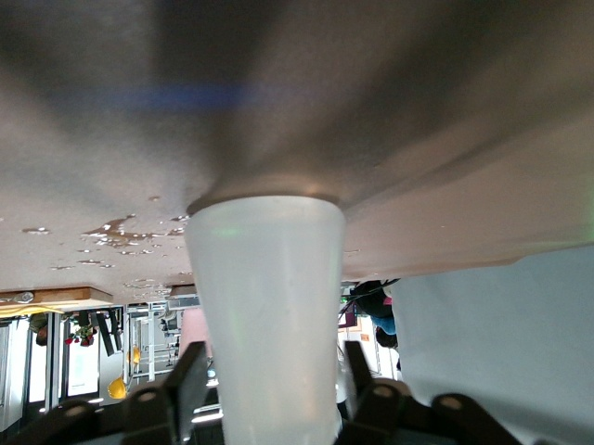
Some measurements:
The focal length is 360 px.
The range from the camera to the bottle at [269, 297] is 128 mm.
